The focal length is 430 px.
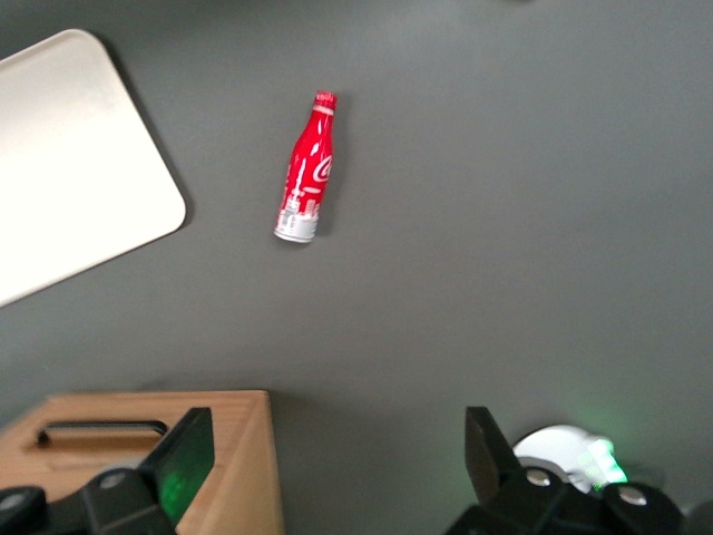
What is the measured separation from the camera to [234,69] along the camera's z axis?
53.7 centimetres

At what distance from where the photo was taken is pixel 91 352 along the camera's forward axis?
2.082ft

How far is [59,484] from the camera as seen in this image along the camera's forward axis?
478mm

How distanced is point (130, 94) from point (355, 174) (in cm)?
30.4

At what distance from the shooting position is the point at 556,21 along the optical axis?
0.53 metres

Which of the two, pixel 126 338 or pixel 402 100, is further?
pixel 126 338

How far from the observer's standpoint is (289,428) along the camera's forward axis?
2.212 ft

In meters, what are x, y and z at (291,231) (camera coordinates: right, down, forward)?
(-0.089, -0.046, 0.542)

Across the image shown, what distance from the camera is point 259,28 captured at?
0.53 metres

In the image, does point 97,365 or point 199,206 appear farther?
point 97,365

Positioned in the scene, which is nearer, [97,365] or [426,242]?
[426,242]

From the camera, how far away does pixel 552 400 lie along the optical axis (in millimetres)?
669

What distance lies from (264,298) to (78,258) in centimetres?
26.4

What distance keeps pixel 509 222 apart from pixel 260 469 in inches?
19.26

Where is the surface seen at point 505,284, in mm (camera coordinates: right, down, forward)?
(207, 24, 618)

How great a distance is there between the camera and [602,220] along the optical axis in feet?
1.95

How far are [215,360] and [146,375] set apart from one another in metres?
0.11

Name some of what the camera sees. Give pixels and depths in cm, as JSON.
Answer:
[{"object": "coke bottle", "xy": [306, 171], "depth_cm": 52.1}, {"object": "tray", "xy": [67, 156], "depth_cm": 56.0}]
